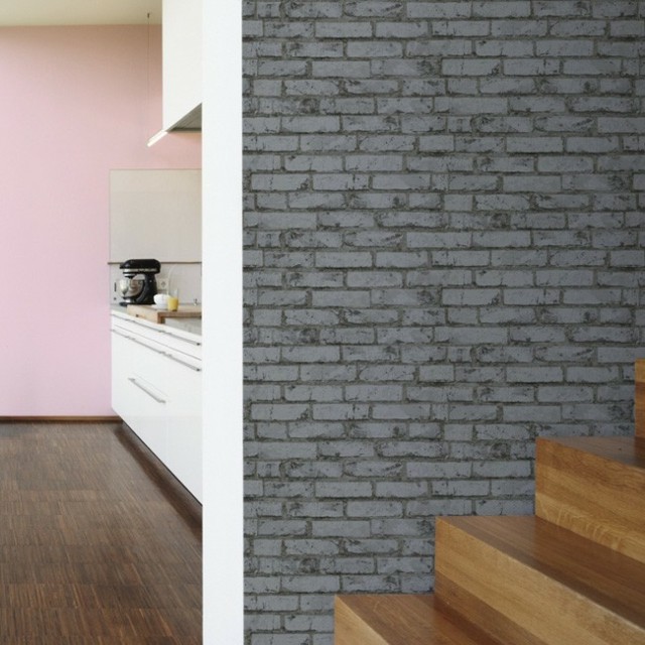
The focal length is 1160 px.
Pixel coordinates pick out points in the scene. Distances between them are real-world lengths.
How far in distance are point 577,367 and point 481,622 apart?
2.67 feet

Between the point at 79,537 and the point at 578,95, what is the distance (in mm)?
3295

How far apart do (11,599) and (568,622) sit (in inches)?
105

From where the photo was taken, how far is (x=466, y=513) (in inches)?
125

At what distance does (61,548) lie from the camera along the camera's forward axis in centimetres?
516

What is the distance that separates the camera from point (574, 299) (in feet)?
10.4

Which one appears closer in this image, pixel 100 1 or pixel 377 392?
pixel 377 392

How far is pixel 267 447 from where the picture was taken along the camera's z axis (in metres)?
3.14

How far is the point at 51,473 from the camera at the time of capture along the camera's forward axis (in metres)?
7.06

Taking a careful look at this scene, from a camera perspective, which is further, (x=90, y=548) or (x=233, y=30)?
(x=90, y=548)

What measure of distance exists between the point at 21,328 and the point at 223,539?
6.63m

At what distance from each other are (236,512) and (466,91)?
4.29 feet

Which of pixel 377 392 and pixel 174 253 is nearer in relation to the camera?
pixel 377 392

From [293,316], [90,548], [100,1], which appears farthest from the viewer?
[100,1]

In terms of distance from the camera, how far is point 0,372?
9.56 metres

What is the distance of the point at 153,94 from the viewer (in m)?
9.59

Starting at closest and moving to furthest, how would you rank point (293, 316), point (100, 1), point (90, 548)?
point (293, 316)
point (90, 548)
point (100, 1)

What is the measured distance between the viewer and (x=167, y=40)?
23.9 feet

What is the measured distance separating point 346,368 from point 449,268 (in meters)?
0.39

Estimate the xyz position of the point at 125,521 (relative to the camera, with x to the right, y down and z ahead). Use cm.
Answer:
(-97, 98, 571)

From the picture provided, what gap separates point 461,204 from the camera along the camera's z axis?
124 inches

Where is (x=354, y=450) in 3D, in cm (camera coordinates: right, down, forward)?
(9, 35, 315)

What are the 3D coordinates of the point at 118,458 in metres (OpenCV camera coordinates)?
(-1.35, 0.89, 7.67)
